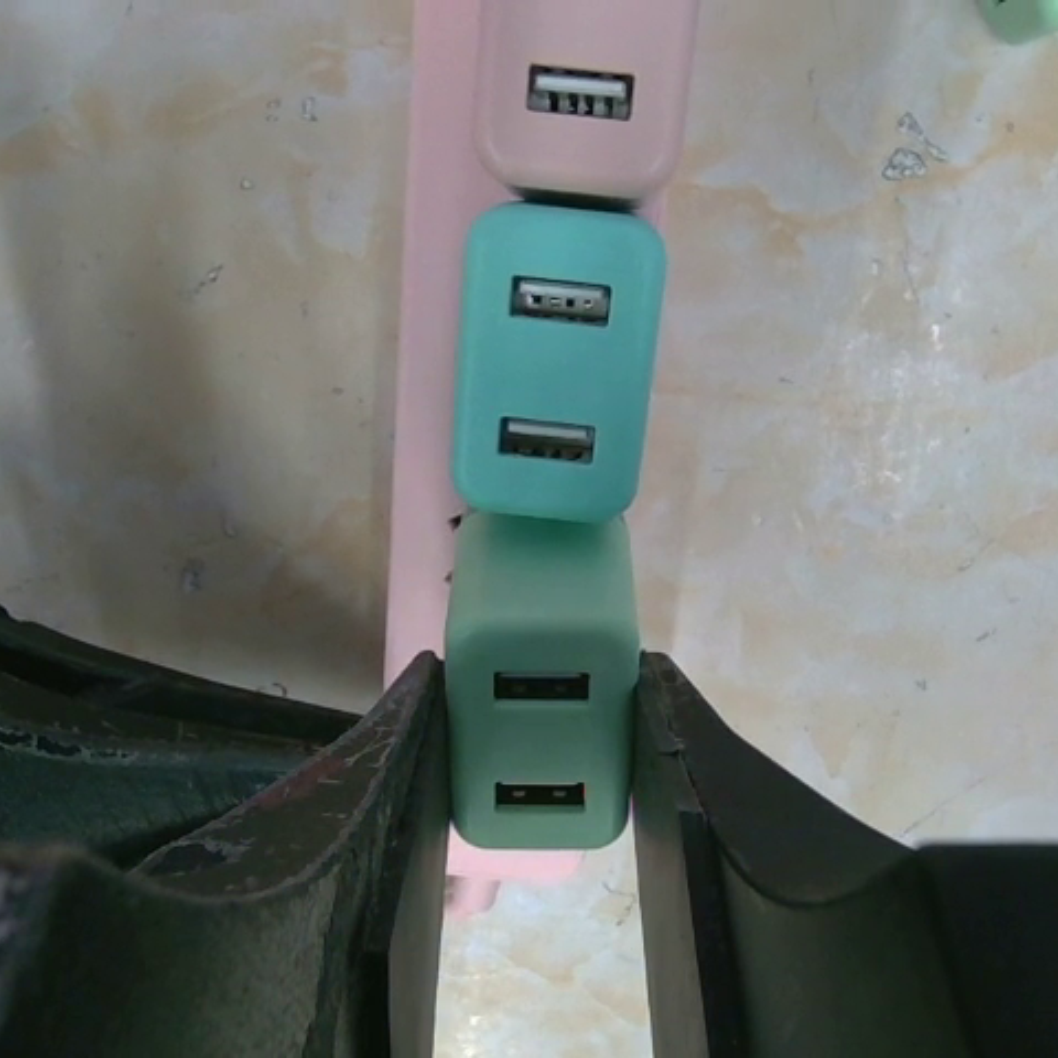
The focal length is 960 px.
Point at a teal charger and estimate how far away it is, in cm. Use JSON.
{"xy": [567, 265], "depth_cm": 11.9}
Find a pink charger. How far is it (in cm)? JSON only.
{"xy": [580, 89], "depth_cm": 11.3}
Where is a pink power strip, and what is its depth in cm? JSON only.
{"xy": [424, 342], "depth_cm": 16.6}
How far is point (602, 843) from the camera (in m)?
0.076
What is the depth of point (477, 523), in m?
0.139
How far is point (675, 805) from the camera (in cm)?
8.8
